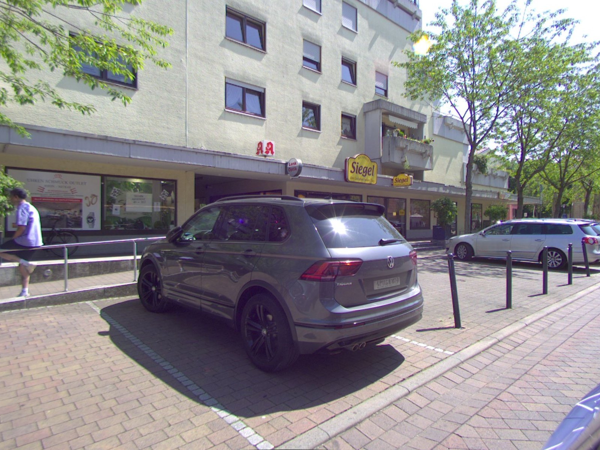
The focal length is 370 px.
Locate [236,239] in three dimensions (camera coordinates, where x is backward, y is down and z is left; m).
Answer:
(-4.00, 0.15, 0.69)

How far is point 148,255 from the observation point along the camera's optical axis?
5450 mm

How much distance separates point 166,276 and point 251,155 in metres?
7.88

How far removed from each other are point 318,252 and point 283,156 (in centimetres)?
1319

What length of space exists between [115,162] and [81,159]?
91 centimetres

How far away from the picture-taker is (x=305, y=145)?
16.9 metres

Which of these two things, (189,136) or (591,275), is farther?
(189,136)

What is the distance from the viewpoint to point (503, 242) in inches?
496

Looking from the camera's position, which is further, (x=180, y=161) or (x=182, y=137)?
(x=182, y=137)

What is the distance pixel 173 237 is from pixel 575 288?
810 cm

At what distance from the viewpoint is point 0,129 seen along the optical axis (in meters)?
7.96

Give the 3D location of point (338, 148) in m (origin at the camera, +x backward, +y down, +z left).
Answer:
(-18.38, -3.65, -1.91)

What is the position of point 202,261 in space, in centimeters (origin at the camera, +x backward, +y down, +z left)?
(-432, 41, 114)

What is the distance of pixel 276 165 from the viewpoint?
43.2 feet

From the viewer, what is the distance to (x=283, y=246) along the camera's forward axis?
3479 millimetres

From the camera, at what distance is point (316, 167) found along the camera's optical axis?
14481 millimetres

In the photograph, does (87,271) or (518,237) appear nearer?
(87,271)

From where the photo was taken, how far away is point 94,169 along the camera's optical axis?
11.1 m

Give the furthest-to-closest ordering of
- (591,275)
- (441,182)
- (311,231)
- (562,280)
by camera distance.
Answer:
(441,182), (591,275), (562,280), (311,231)

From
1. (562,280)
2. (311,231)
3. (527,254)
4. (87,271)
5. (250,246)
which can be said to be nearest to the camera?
(311,231)

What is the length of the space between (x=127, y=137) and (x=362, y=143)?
1189 cm

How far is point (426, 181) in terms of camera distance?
2377cm

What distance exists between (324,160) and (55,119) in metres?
10.9
